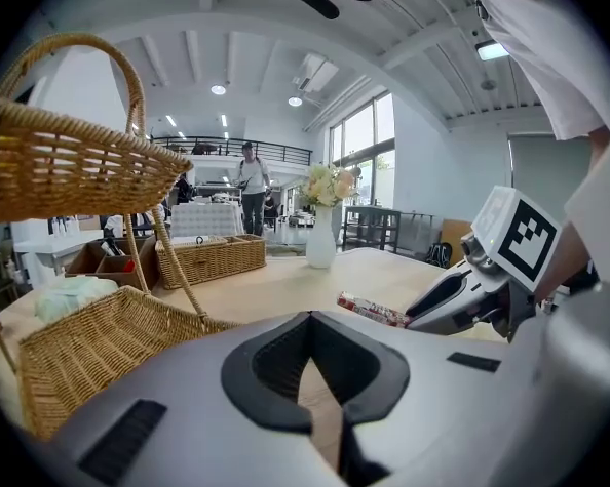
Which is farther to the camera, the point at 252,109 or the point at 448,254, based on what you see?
the point at 252,109

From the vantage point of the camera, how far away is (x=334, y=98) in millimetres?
3849

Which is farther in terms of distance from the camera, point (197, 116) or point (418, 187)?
point (197, 116)

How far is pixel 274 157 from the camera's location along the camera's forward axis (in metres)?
5.427

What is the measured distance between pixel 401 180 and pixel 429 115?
61.38 inches

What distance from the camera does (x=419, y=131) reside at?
2.410 m

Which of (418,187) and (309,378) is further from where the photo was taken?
(418,187)

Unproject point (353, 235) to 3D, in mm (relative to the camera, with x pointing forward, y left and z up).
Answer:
(3152, -1023, 170)

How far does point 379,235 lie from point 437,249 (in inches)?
42.43

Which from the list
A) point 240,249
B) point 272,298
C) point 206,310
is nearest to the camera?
point 206,310

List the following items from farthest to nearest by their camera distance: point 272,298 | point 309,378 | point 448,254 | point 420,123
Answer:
point 420,123, point 448,254, point 272,298, point 309,378

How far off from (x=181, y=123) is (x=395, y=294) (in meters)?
7.065

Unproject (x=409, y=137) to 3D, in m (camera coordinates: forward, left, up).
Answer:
(2.649, -2.338, 2.373)

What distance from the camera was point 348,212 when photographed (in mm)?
2901

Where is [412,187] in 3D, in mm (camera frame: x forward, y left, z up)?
(2817, -2313, 1212)

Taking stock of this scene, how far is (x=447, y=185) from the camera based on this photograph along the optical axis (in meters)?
2.174

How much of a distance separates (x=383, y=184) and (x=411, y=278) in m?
4.261

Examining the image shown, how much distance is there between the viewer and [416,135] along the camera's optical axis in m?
2.495

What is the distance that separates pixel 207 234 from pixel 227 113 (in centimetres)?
552.5

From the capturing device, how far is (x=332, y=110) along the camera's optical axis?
4.341 m

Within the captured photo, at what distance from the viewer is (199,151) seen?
446.5 cm

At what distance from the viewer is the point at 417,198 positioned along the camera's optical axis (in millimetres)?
2736

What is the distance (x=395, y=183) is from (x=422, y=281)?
3.615 meters
